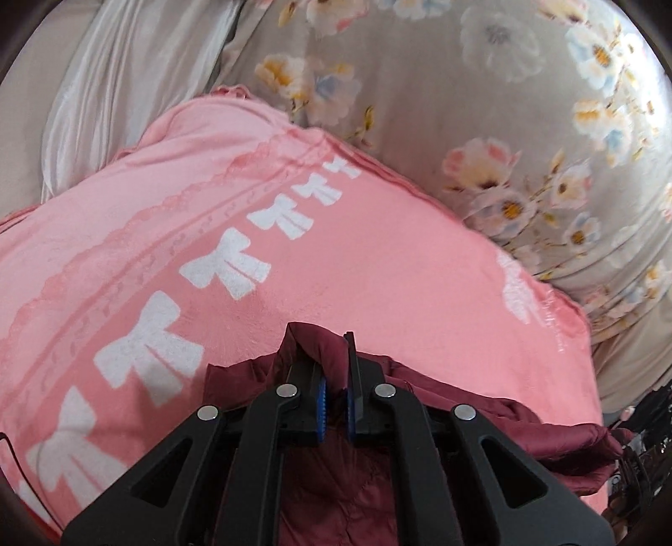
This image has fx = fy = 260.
Distance of the pink blanket at (378,273) from the lens? A rough figure will do. It may not be in the frame, in which case answer can't see it.
approx. 43 cm
